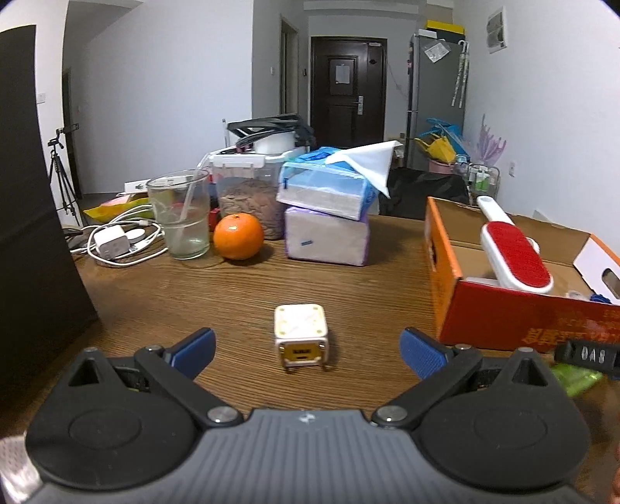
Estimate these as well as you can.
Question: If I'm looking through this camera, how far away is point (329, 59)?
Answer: 376.2 cm

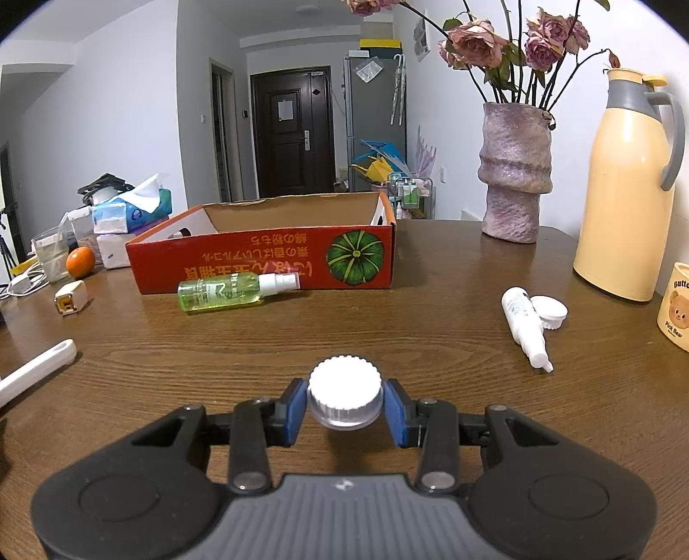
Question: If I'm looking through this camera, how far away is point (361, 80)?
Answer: 240.4 cm

